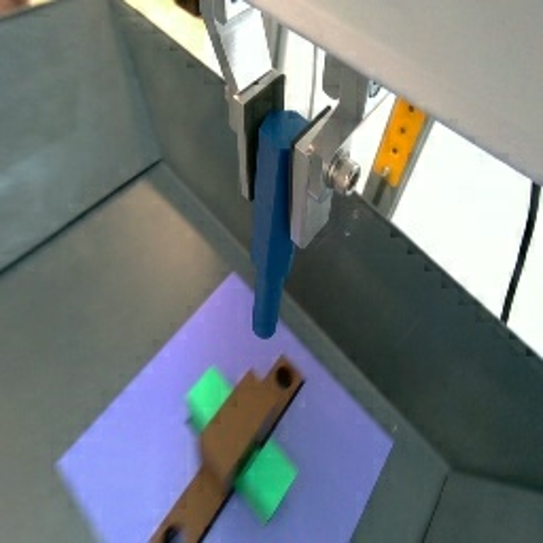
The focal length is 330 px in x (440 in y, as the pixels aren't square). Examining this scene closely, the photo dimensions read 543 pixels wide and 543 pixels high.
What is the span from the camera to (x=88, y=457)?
0.987 feet

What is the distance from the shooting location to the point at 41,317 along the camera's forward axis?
0.412 m

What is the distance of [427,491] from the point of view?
37.3cm

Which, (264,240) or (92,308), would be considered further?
(92,308)

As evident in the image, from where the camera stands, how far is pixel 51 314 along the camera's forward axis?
414mm

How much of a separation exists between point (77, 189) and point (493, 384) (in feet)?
1.820

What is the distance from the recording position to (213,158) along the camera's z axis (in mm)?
480

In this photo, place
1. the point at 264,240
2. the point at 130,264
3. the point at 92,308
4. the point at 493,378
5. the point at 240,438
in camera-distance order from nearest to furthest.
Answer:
the point at 264,240
the point at 240,438
the point at 493,378
the point at 92,308
the point at 130,264

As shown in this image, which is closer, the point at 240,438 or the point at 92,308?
the point at 240,438

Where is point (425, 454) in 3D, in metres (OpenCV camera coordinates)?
(0.191, 0.165, 0.392)

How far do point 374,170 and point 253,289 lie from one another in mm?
197

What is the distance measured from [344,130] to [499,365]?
0.997ft

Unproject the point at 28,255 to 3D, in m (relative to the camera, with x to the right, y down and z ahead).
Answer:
(-0.324, -0.016, 0.448)

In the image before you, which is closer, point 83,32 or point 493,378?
point 493,378

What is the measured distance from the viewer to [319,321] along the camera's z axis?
447 millimetres

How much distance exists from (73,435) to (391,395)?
0.370 m

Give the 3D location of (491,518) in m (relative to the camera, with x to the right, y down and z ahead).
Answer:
(0.225, 0.185, 0.328)

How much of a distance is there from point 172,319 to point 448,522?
359 mm

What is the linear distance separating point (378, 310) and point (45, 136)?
18.87 inches

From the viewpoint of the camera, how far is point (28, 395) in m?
0.369

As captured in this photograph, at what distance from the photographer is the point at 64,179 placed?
47.1 cm

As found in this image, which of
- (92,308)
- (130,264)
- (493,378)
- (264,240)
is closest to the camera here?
(264,240)

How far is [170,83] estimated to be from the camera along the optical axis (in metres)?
0.489
